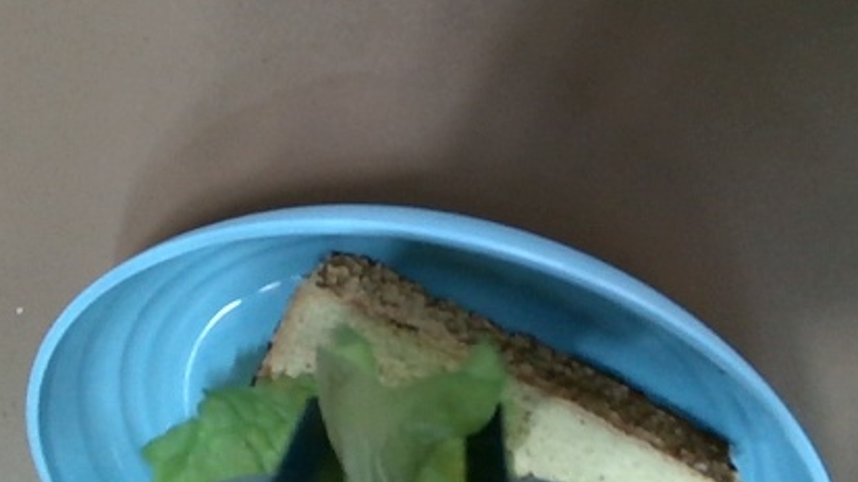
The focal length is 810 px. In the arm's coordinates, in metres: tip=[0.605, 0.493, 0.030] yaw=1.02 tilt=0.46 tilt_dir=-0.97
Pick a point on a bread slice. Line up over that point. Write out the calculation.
Bread slice: pixel (586, 433)
Going straight down, the gripper lands at: (407, 449)
Gap right in the picture ≈ 0.035 m
Gap up in the picture ≈ -0.008 m
Picture right, in the arm's axes = (cos(yaw), sin(yaw)) = (cos(1.02), sin(1.02)) = (0.523, 0.852)
Picture up, in the arm's axes = (-sin(yaw), cos(yaw)) = (-0.852, 0.523)
Move = gap right × picture right + gap up × picture up = 0.035 × (0.523, 0.852) + (-0.008) × (-0.852, 0.523) = (0.025, 0.026) m
Goal = tip + move = (0.605, 0.493) + (0.025, 0.026) = (0.630, 0.519) m
Distance to move = √(0.025² + 0.026²) = 0.036 m
Lined up to begin with (within 0.02 m)? 0.036 ≥ 0.02, so no
